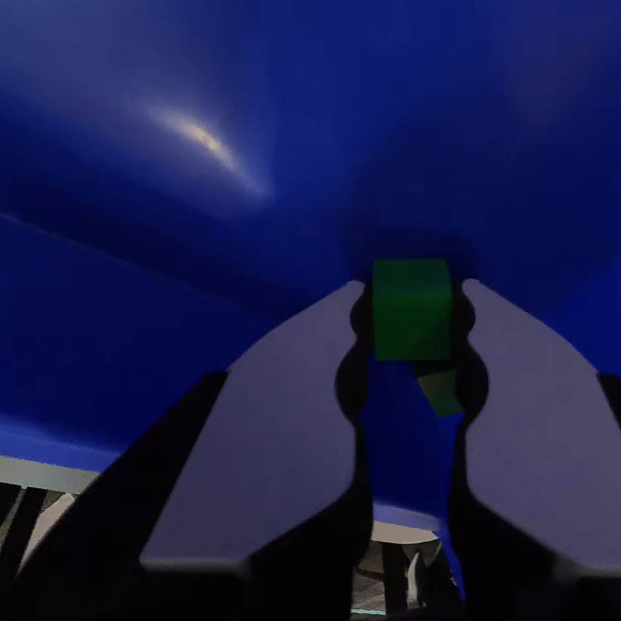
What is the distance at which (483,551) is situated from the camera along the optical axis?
6.6cm

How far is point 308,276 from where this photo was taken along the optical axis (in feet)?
0.478

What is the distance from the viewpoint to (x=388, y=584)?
1546 mm

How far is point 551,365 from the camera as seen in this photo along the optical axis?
88mm

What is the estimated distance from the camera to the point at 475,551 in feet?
0.222

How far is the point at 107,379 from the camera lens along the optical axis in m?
0.126

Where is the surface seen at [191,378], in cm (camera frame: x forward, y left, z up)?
(13.6, 2.8, -1.8)

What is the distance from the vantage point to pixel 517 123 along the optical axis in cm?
10.6

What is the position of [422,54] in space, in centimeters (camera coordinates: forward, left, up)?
(9.8, -2.4, 5.1)

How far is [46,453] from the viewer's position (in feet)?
0.393

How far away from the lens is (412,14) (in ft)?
0.307
